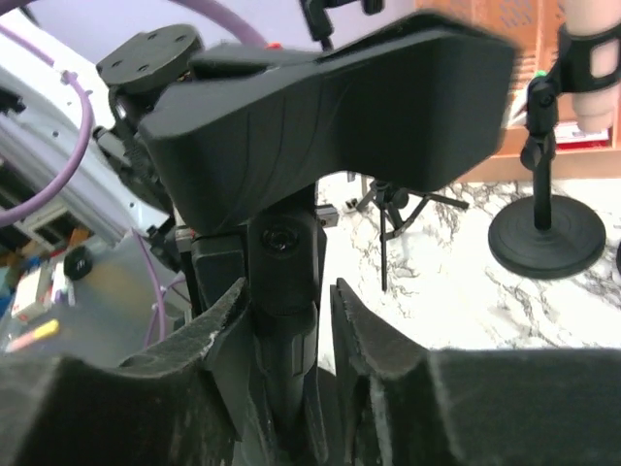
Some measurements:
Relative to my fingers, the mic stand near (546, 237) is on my right.
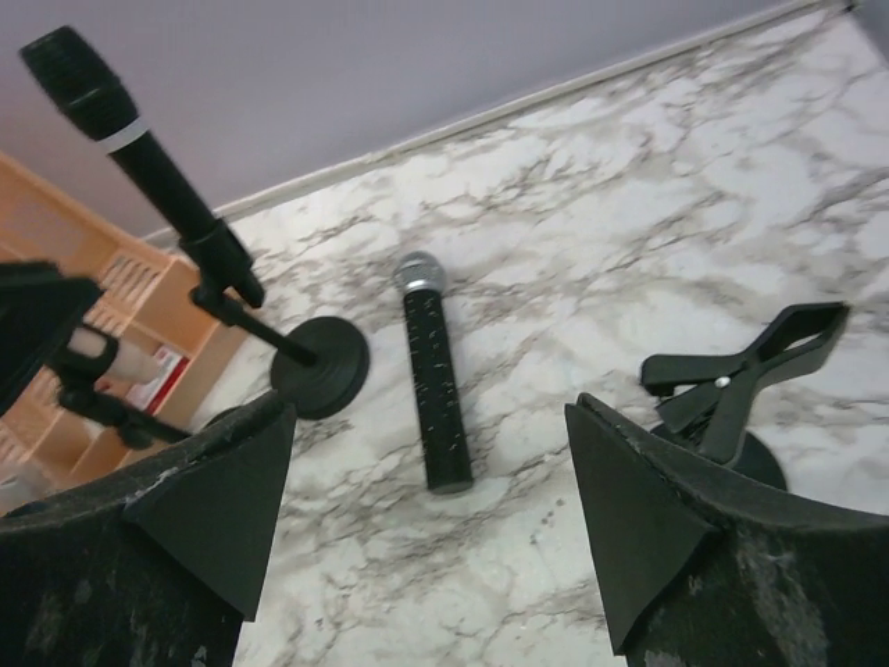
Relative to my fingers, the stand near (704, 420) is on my right.
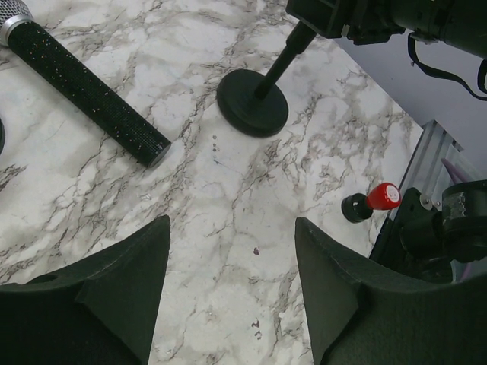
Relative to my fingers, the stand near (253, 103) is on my right.
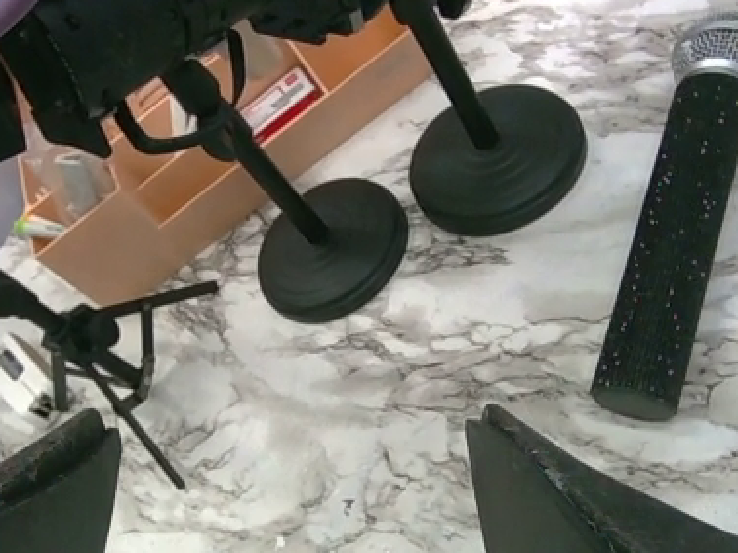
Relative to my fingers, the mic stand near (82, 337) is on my left.
